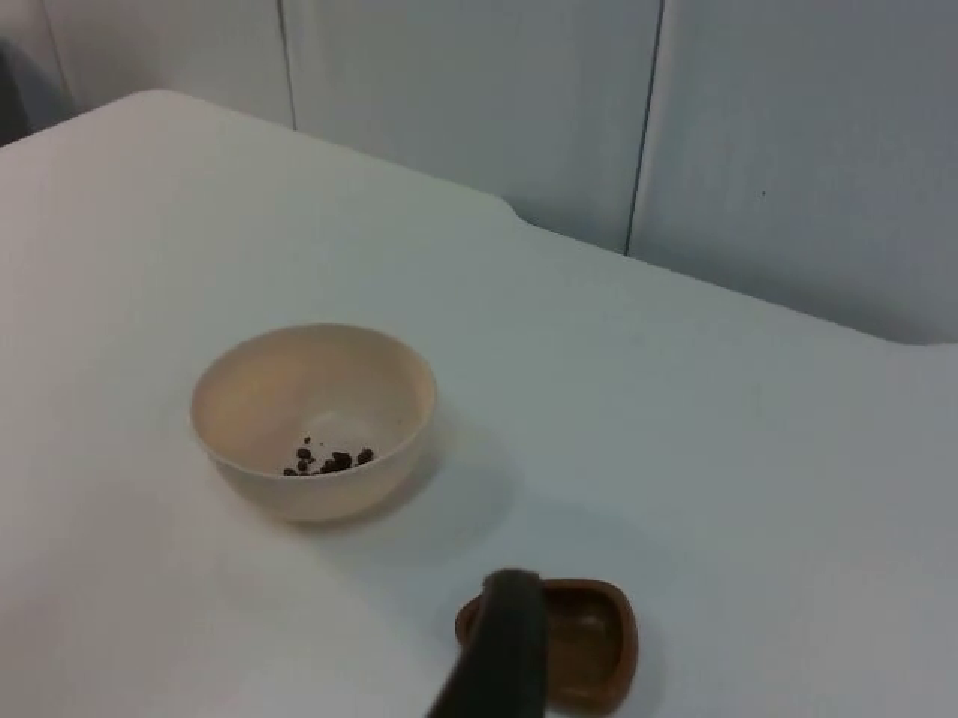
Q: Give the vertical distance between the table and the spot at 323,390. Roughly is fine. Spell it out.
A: three centimetres
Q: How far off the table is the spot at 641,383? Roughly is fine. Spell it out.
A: zero centimetres
